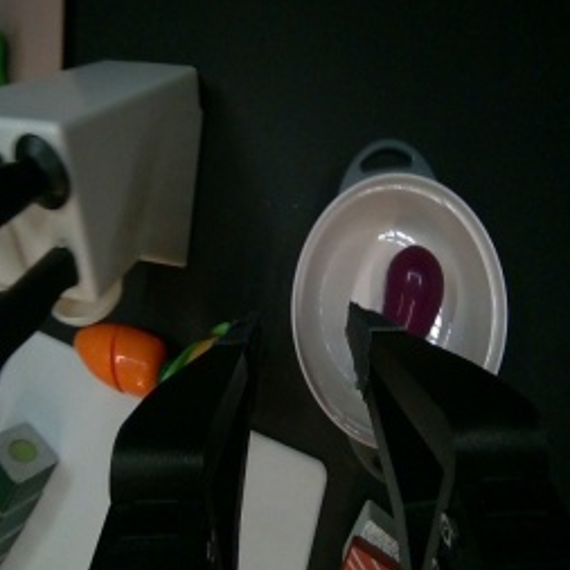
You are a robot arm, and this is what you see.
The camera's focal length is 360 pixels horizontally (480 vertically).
1. Camera-to-point at (170, 535) range (centimetres)? Leave out the unit.
6.7
2. From this vantage point, how far off is the white bowl at pixel (336, 269) (centimetres)? Leave out the unit.
23.4
3. distance camera the point at (375, 203)
Use centimetres. Leave out the unit.
21.5
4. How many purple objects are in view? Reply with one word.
One
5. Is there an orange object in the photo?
Yes, there is an orange object in the photo.
6. In this image, is the eggplant at pixel (413, 287) over 10 cm away from the camera?
yep
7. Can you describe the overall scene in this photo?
A black gripper reaches over a dark surface holding what look like toy kitchen items. An oval pale dish with grey handles holds a shiny purple object, and a pale block with black handles stands at the upper left. An orange object with a green end lies near a white flat surface at the lower left.
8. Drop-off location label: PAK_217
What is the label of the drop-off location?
The drop-off location label is PAK_217.
